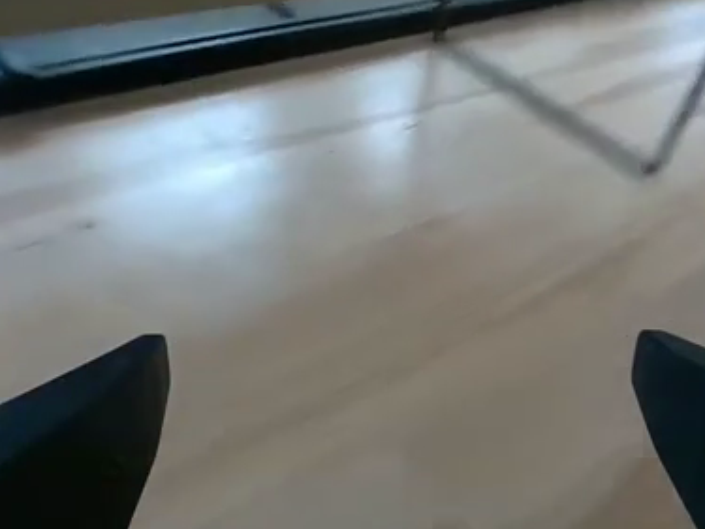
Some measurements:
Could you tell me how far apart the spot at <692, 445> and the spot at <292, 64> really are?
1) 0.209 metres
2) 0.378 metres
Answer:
2
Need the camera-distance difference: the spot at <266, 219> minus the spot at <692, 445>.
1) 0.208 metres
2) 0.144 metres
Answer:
1
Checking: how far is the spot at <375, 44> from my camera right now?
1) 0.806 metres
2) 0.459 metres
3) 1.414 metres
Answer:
2
